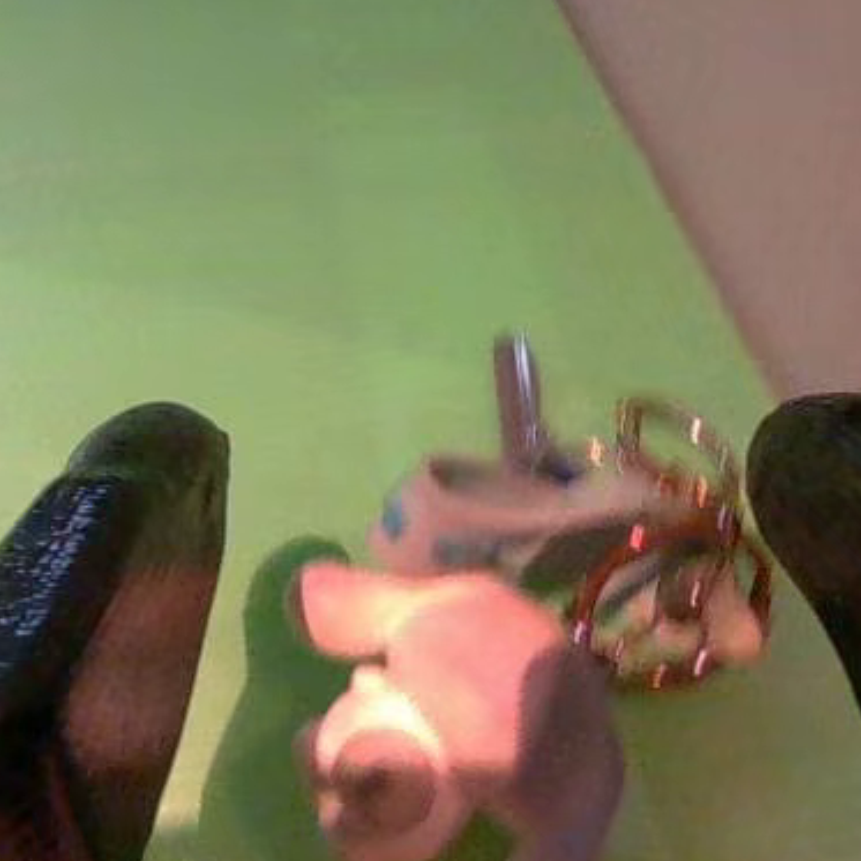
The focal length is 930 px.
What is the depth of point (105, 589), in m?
0.066
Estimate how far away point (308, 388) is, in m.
0.167
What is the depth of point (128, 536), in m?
0.071
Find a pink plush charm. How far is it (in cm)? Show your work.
Pixel: (472, 709)
Endpoints: (301, 757), (622, 757)
Apparent size = 622 - 301 = 321 px
Physical size ≈ 3.7 cm
Depth = focal length * physical size / apparent size = 930 * 3.7 / 321 = 10.7 cm
